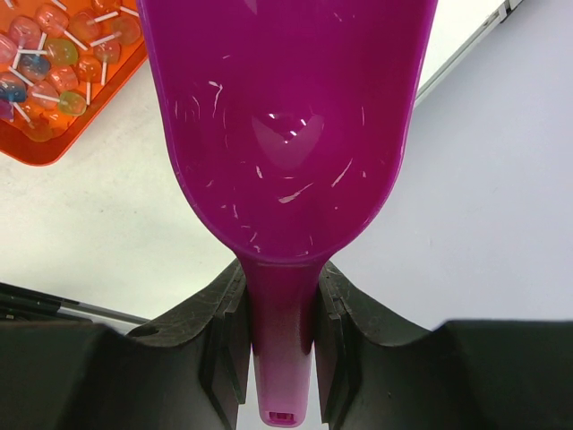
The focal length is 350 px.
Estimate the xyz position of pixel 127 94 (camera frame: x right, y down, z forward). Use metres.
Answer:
(-0.150, -0.114, 0.334)

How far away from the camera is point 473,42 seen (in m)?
0.469

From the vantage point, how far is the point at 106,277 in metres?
0.452

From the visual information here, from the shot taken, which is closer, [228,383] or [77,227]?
[228,383]

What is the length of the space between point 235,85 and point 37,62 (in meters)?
0.300

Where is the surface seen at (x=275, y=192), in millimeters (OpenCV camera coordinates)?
(-2, -5, 88)

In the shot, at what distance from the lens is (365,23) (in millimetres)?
71

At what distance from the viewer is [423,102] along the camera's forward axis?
524mm

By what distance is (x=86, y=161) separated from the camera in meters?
0.357

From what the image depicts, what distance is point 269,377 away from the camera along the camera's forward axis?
128 millimetres

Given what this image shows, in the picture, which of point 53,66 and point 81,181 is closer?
point 53,66

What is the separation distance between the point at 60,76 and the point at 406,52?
326mm

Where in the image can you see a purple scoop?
(286, 134)

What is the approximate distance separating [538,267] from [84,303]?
0.538 m

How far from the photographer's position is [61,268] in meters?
0.418

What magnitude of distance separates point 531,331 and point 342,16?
65 mm

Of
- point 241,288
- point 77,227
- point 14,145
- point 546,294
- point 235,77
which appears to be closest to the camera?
point 235,77

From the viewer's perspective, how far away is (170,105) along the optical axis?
79 millimetres
